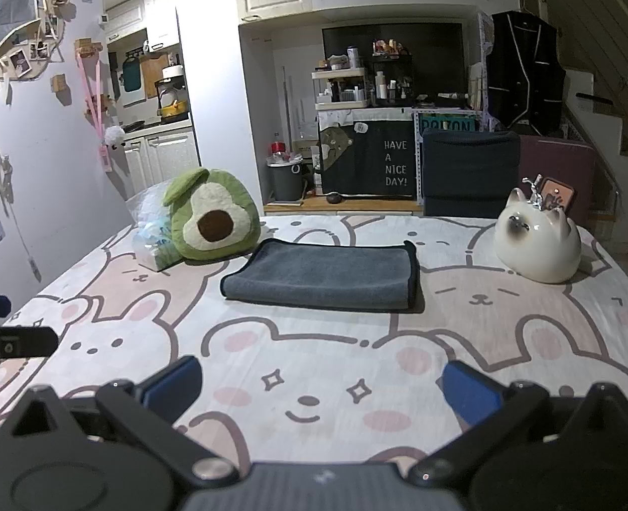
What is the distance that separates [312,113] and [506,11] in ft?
5.032

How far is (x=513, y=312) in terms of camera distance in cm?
46.9

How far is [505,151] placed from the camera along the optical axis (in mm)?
1221

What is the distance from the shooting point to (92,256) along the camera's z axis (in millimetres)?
818

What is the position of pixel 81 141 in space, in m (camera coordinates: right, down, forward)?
(-0.825, -0.412, 1.095)

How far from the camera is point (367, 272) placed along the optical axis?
23.35 inches

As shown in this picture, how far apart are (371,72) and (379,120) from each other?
34.0cm

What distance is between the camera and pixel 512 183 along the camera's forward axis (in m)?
1.266

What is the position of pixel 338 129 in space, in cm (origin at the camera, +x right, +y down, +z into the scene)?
(14.8, -79.4, 226.5)

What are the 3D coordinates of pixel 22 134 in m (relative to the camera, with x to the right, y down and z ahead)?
(-0.910, -0.390, 0.858)

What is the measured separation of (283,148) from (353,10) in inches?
42.44

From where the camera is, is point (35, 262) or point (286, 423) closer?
point (286, 423)

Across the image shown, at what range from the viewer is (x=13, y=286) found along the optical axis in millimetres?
849

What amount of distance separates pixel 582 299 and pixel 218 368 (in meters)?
0.541

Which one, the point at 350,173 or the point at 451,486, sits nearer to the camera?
the point at 451,486

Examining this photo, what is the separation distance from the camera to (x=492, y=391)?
90 mm

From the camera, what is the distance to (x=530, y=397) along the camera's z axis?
0.072 metres

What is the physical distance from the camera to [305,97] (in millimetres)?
2545

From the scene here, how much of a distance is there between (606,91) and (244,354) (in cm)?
241.2

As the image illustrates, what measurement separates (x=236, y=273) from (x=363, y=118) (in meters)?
1.836

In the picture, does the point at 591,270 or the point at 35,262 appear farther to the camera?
the point at 35,262

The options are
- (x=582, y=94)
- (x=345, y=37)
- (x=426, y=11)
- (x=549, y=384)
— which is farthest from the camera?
(x=345, y=37)

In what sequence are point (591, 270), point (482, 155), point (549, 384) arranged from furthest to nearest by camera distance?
point (482, 155)
point (591, 270)
point (549, 384)
